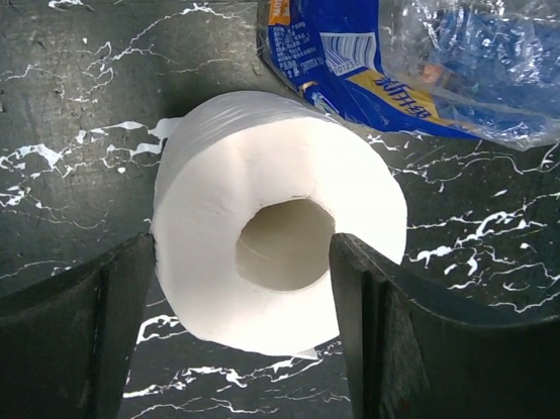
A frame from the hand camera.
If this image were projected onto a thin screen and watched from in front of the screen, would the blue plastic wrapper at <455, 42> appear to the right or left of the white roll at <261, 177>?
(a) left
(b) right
b
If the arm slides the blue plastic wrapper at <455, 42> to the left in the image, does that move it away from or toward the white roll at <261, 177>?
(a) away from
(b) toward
b
